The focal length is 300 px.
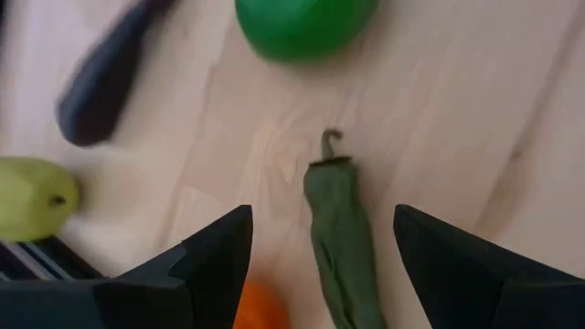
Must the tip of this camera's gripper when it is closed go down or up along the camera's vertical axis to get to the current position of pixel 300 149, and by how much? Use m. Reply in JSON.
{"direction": "up", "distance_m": 0.031}

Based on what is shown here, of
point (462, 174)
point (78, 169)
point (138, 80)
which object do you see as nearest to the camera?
point (462, 174)

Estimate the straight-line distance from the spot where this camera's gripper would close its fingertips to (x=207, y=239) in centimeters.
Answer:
4.7

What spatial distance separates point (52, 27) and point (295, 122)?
272mm

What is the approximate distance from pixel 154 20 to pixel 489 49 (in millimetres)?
231

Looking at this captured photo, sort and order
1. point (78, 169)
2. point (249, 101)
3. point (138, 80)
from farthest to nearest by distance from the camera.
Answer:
point (78, 169)
point (138, 80)
point (249, 101)

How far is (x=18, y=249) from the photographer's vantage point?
0.281m

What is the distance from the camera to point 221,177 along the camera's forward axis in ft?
0.699

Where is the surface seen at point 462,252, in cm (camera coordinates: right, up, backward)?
(3.8, -2.0, -6.7)

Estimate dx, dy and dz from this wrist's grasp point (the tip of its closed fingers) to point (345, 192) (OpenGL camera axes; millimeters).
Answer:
(17, 5, -53)

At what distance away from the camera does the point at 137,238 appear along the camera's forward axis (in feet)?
0.802

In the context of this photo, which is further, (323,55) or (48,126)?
(48,126)

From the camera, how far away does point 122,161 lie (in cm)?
25.0

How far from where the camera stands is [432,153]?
0.162 metres

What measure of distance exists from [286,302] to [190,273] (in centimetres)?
15.2

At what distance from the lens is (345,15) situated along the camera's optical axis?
147mm

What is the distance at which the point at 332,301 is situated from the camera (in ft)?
0.553

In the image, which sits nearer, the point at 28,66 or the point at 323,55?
the point at 323,55

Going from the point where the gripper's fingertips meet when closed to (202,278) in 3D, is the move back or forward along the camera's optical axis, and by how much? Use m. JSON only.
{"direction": "back", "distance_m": 0.045}

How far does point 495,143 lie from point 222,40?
0.184m

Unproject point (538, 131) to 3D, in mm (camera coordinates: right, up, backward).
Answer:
(120, 18, -145)

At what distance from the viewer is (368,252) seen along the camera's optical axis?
0.547 feet

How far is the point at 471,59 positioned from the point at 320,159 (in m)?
0.098

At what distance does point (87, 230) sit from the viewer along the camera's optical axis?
267 mm

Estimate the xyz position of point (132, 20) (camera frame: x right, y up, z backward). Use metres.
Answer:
(-0.120, 0.108, -0.215)

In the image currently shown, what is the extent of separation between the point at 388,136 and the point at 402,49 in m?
0.050
